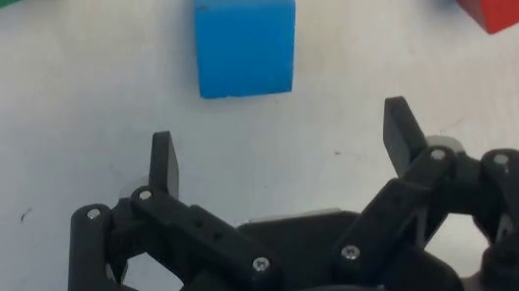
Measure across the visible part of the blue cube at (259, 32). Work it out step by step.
Actual size ≈ 4.8 cm
Endpoints: (196, 36), (294, 30)
Size in the image = sqrt((294 - 196)^2 + (36 - 30)^2) = 98 px
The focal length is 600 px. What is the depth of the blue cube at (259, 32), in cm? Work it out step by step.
Distance = focal length * actual size / size in the image = 600 * 4.8 / 98 = 29.4 cm
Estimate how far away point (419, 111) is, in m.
0.385
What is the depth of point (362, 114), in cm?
38.5
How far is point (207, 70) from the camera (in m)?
0.309
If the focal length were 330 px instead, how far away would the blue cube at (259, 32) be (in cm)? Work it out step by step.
Distance = focal length * actual size / size in the image = 330 * 4.8 / 98 = 16.2 cm
